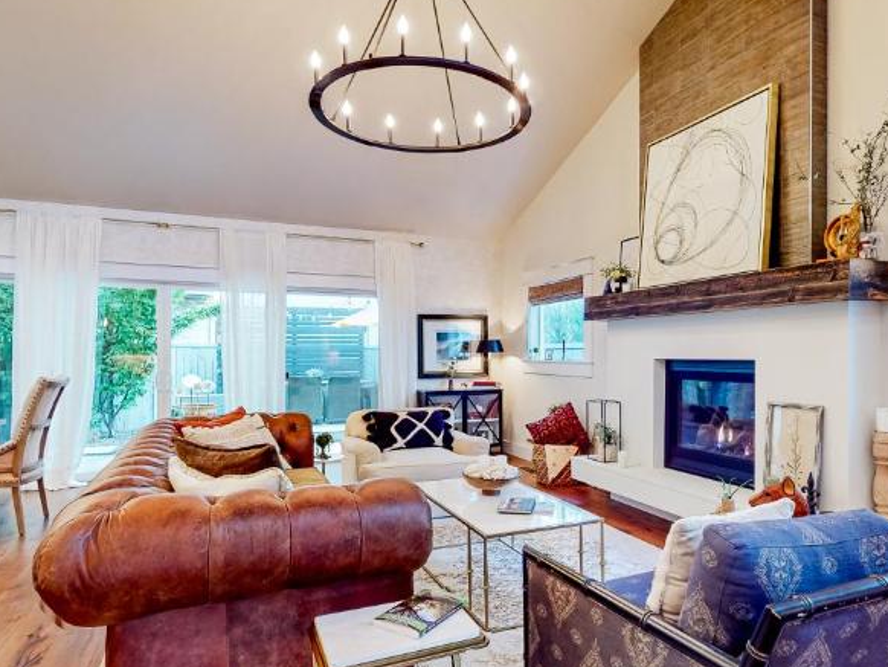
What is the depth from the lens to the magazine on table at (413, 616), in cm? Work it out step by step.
Edges: (375, 620), (462, 607)
Real span across the view: about 22.6 cm
Span in the image = sqrt((462 - 375)^2 + (620 - 607)^2) = 88 px
Focal length: about 610 px
Depth = focal length * real span / span in the image = 610 * 22.6 / 88 = 156.7 cm
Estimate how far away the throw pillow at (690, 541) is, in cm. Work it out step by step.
Edges: (655, 613), (784, 499)
Real span across the view: about 41.5 cm
Span in the image = sqrt((784 - 655)^2 + (613 - 499)^2) = 172 px
Depth = focal length * real span / span in the image = 610 * 41.5 / 172 = 147.2 cm
